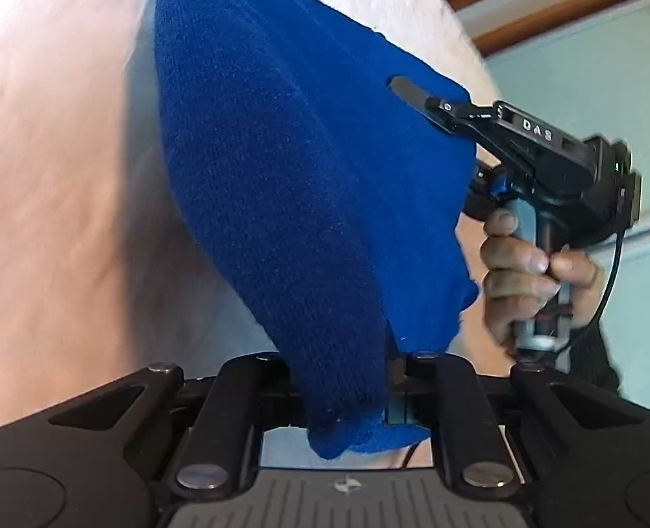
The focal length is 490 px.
Input: How much farther off is pixel (518, 332) than pixel (207, 358)? I need it in m. Reply in plain English.
Output: Depth-wise, pixel (518, 332) exceeds pixel (207, 358) by 0.130 metres.
Input: Tell me: pixel (195, 277) or pixel (25, 171), which is nearer the camera? Reply in plain English.
Output: Looking at pixel (195, 277) and pixel (25, 171), the camera sits closer to pixel (25, 171).
Input: What's the 3D distance pixel (75, 190) to pixel (518, 332)? I need it in m. Reply in plain English.
Output: distance from pixel (75, 190) to pixel (518, 332) is roughly 0.276 metres
Input: How far is pixel (195, 277) located from pixel (25, 171)? I need it in m. Reply in plain English.
Output: The 3D distance between pixel (195, 277) and pixel (25, 171) comes to 0.076 metres.
